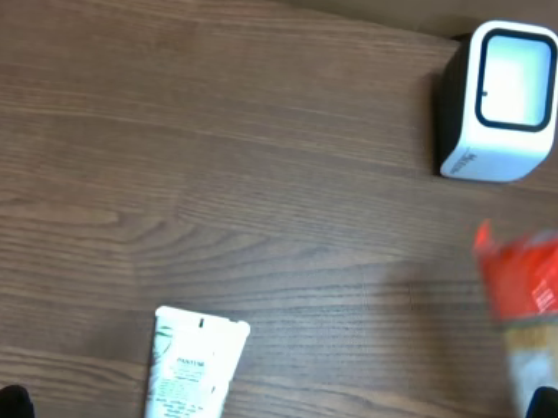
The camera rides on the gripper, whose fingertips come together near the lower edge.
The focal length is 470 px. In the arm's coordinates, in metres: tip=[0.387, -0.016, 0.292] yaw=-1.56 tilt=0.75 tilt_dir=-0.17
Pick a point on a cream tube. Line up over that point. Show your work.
Cream tube: at (199, 342)
Where the gripper would land: (212, 389)
Offset right in the picture ≈ -0.012 m
Offset up in the picture ≈ 0.035 m
Picture right, in the arm's axes = (cos(yaw), sin(yaw)) = (cos(-1.56), sin(-1.56)) = (0.011, -1.000)
Picture up, in the arm's axes = (-sin(yaw), cos(yaw)) = (1.000, 0.011)
Move = offset right * picture right + offset up * picture up = -0.012 * (0.011, -1.000) + 0.035 * (1.000, 0.011) = (0.035, 0.012) m
New position = tip + move = (0.387, -0.016) + (0.035, 0.012) = (0.422, -0.004) m
Distance to move = sqrt(0.035^2 + 0.012^2) = 0.037 m
Already lined up (within 0.02 m)? 0.037 >= 0.02, so no
